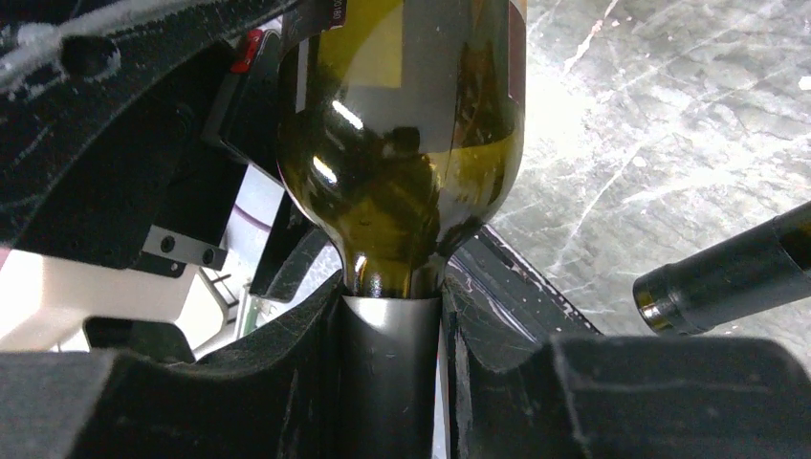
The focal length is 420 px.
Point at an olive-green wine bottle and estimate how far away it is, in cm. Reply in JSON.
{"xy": [401, 85], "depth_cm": 9.5}
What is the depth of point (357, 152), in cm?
9.8
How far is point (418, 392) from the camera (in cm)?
11.1
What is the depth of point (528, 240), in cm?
38.0
